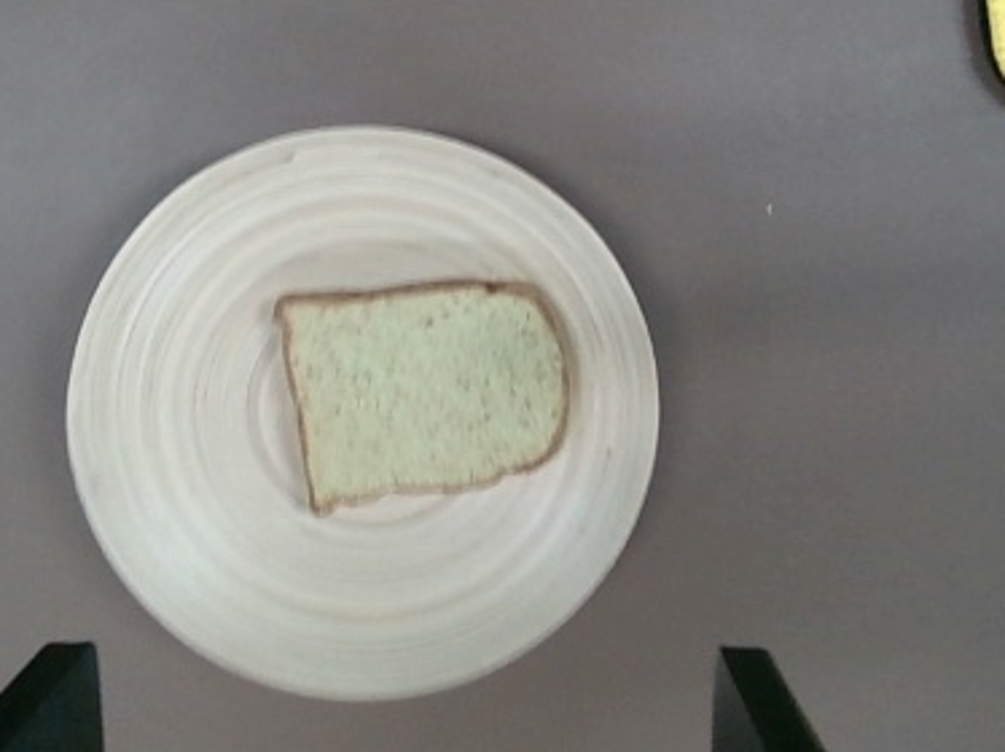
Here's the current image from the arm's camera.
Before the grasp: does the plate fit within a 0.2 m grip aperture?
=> no
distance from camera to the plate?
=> 0.573 m
